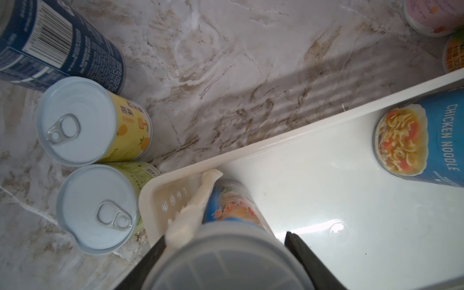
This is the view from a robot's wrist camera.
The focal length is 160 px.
Robot: what's my move to the pink can @ x=423, y=11 in my own frame, on all axes? Report lengths in mm.
Answer:
right 210mm, then up 135mm, then forward 160mm
What offset, measured in the gripper's frame, separates the fingertips from the blue-labelled can @ x=419, y=131? Report lengths in mm.
Answer:
right 168mm, then up 38mm, then forward 73mm
